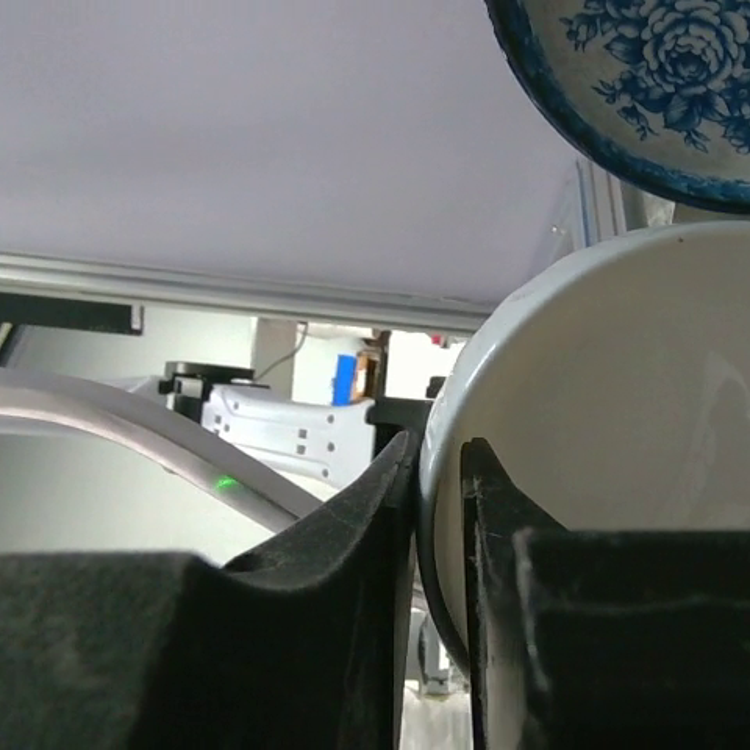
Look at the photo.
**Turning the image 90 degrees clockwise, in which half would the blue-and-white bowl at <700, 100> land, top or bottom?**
Bottom.

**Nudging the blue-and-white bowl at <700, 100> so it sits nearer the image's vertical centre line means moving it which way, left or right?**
Left.

